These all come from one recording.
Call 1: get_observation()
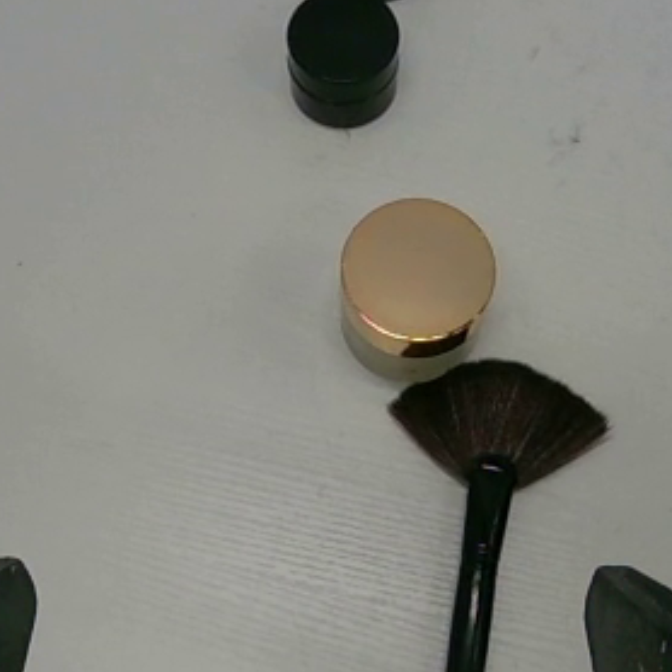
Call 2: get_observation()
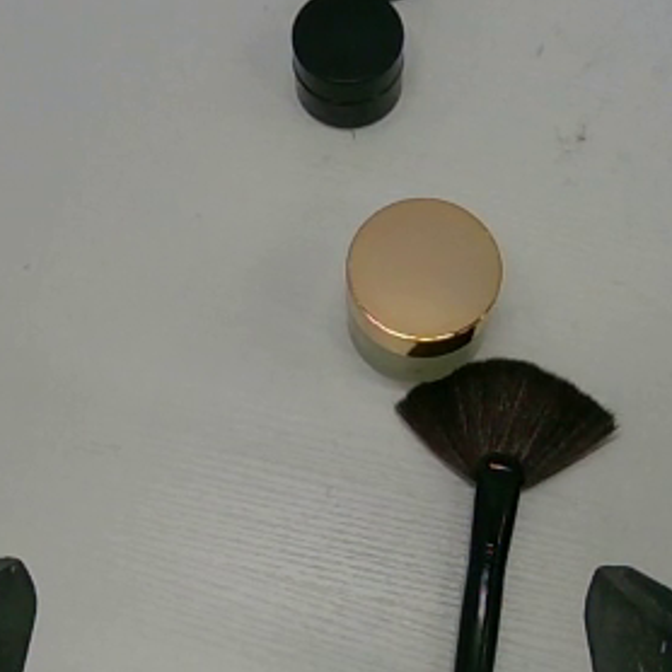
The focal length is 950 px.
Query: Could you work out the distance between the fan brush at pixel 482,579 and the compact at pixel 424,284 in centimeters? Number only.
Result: 10.7
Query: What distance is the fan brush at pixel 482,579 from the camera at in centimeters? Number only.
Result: 34.1
